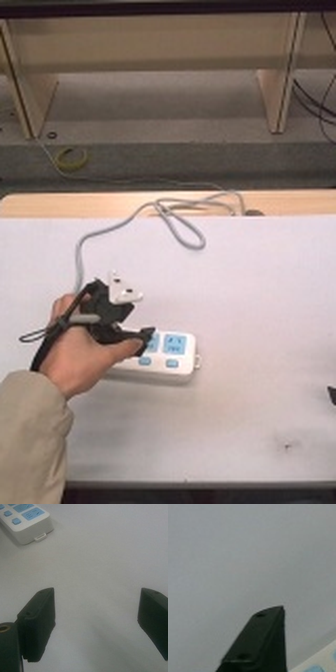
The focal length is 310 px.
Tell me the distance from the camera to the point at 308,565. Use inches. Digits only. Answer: 8.6
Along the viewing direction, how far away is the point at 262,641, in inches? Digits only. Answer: 3.3
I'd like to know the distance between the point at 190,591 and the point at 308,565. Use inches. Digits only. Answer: 3.4
